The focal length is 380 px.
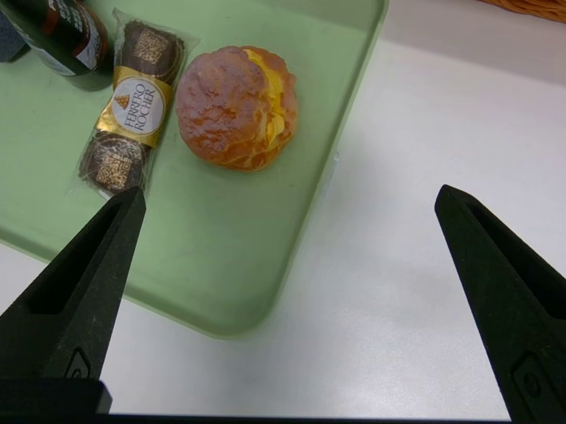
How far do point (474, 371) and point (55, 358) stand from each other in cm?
24.5

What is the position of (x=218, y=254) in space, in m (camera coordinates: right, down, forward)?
(-0.044, 0.028, 0.255)

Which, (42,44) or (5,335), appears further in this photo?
(42,44)

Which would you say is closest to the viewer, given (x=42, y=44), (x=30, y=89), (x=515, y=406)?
(x=515, y=406)

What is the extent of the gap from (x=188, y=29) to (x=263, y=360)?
0.24 meters

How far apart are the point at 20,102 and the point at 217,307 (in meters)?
0.22

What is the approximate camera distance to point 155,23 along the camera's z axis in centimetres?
27.8

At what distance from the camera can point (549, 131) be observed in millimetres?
253

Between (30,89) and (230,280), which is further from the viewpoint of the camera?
(30,89)

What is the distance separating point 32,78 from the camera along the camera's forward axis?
279mm

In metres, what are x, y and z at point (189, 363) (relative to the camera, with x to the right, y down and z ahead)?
(-0.062, 0.101, 0.249)

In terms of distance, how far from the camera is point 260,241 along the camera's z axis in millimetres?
254

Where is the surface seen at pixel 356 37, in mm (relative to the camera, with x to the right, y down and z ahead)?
(50, -120, 267)

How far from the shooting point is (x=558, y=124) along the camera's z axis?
0.829 ft

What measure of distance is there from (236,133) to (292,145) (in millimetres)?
59

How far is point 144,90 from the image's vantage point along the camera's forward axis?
23.7cm

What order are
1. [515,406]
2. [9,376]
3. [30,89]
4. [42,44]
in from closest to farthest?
[9,376]
[515,406]
[42,44]
[30,89]

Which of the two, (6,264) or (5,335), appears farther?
(6,264)

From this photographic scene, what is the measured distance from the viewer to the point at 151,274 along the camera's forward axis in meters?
0.26

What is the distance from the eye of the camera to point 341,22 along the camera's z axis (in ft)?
0.88

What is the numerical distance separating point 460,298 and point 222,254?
15.3cm

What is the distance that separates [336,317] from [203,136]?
139 millimetres

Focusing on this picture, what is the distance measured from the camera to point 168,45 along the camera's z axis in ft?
0.81
